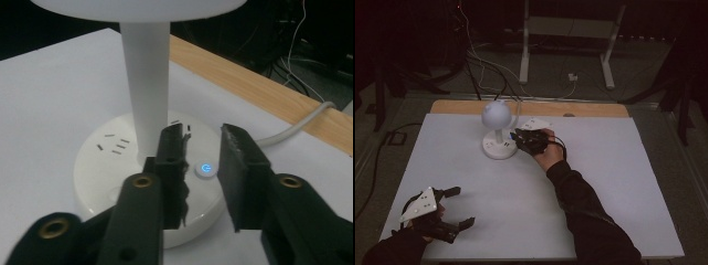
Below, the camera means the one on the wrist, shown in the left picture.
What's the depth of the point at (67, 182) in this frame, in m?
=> 0.195 meters
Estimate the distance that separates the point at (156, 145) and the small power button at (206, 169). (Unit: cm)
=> 4.1 centimeters
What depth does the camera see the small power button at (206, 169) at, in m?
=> 0.170 meters
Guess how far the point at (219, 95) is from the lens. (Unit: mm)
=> 290 millimeters
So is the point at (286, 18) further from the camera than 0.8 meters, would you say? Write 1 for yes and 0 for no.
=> 1
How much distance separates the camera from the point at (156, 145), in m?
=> 0.157 meters
